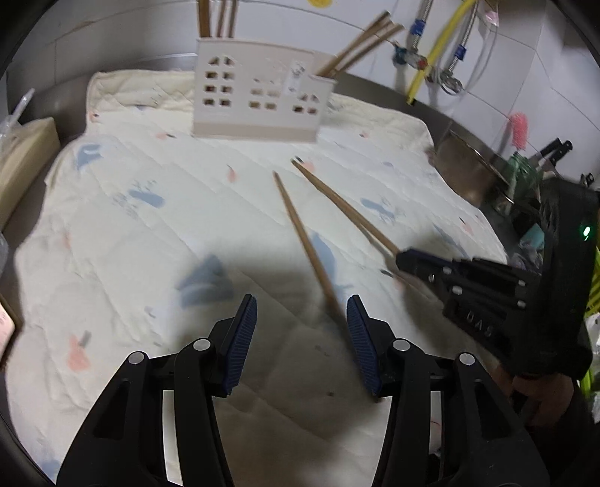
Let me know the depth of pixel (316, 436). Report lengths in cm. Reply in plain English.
It's about 10.1 centimeters away.
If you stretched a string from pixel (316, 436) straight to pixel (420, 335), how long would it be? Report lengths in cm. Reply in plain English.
roughly 11.5 centimeters
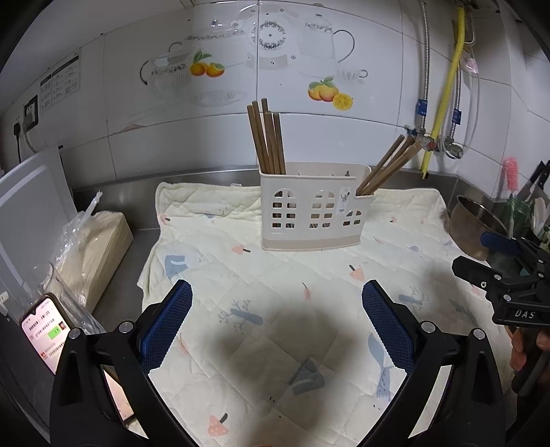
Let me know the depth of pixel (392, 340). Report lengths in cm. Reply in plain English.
It's about 7.0 centimeters away.
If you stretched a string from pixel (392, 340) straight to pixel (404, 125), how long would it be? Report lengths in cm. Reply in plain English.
roughly 51.7 centimeters
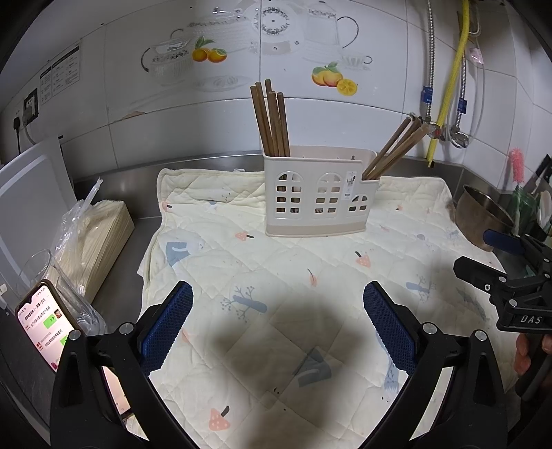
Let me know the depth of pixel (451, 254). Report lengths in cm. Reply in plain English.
It's about 32.1 centimeters away.
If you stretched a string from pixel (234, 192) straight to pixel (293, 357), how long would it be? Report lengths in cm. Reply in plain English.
roughly 30.5 centimeters
